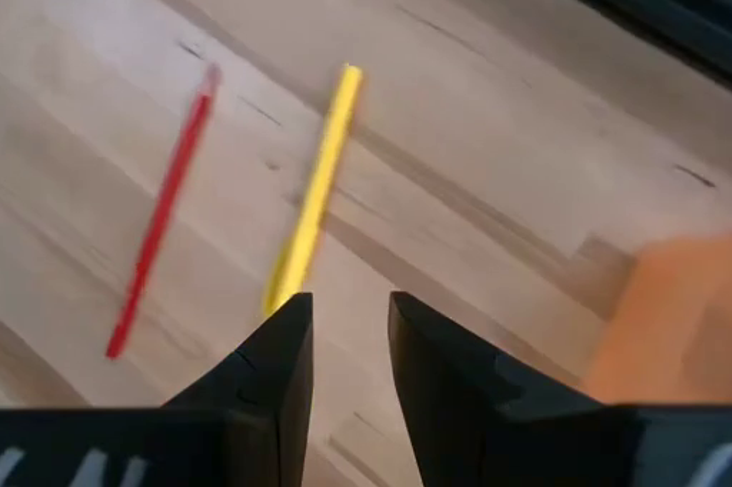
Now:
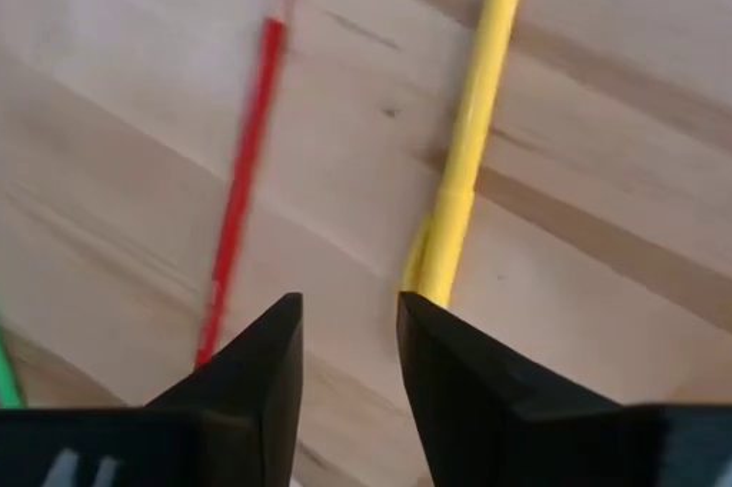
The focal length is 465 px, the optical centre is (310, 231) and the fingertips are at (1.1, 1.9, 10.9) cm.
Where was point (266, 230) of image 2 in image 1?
[179, 237]
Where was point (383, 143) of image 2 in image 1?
[267, 187]
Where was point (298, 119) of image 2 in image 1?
[211, 162]
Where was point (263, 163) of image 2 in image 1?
[184, 189]
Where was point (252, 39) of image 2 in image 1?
[186, 103]
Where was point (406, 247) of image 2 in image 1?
[273, 261]
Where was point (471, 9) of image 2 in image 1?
[326, 107]
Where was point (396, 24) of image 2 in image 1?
[282, 111]
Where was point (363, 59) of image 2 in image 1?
[259, 129]
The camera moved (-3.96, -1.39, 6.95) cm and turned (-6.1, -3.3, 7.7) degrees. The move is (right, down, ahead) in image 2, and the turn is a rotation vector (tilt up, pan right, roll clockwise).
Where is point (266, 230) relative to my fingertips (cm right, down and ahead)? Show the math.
Match in image 1: (179, 237)
Lens distortion: small
With the camera's turn undone = (179, 237) rotated by (6.1, 3.3, -7.7) degrees = (206, 203)
Parallax in x = 206 - 266 = -60 px
Pixels from centre = 206 - 310 = -104 px
Depth = (focal length * move right - pixels from centre * move ahead) / parallax = (465 * (-3.96) - (-104) * 6.95) / (-60) = (-1841.4 - (-722.8)) / (-60) = -1118.6 / (-60) = 18.6 cm
Right of the camera = (x - centre x) * depth / focal length = (266 - 310) * 18.6 / 465 = -1.8 cm
Down from the camera = (y - centre y) * depth / focal length = (230 - 231) * 18.6 / 465 = 0.0 cm
Offset = (right, down, depth) - fingertips = (-1.8, 0.0, 18.6) - (1.1, 1.9, 10.9) = (-2.9, -1.9, 7.7) cm
If I closed now, would that point be between the fingertips? no
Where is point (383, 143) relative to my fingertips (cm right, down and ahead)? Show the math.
Match in image 1: (267, 187)
Lens distortion: small
With the camera's turn undone = (267, 187) rotated by (6.1, 3.3, -7.7) degrees = (284, 141)
Parallax in x = 284 - 383 = -99 px
Pixels from centre = 284 - 310 = -26 px
Depth = (focal length * move right - pixels from centre * move ahead) / parallax = (465 * (-3.96) - (-26) * 6.95) / (-99) = (-1841.4 - (-180.7)) / (-99) = -1660.7 / (-99) = 16.8 cm
Right of the camera = (x - centre x) * depth / focal length = (383 - 310) * 16.8 / 465 = 2.6 cm
Down from the camera = (y - centre y) * depth / focal length = (143 - 231) * 16.8 / 465 = -3.2 cm
Offset = (right, down, depth) - fingertips = (2.6, -3.2, 16.8) - (1.1, 1.9, 10.9) = (1.5, -5.1, 5.9) cm
If I closed now, would that point be between the fingertips? no
